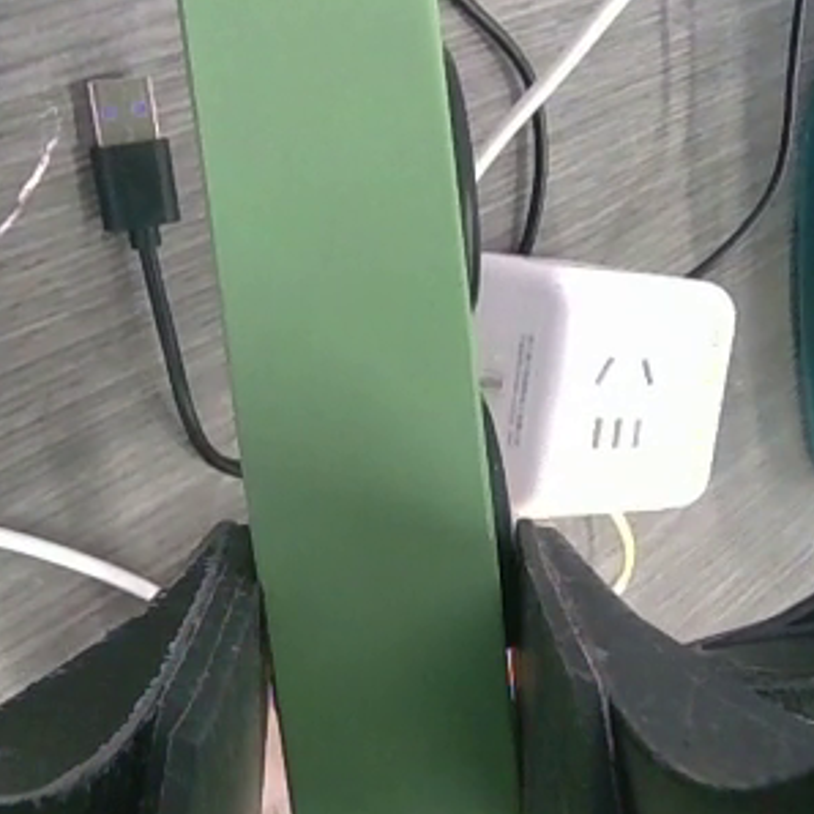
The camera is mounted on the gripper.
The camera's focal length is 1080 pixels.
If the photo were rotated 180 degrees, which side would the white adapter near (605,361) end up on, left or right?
left
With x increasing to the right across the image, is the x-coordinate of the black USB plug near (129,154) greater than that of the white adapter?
no
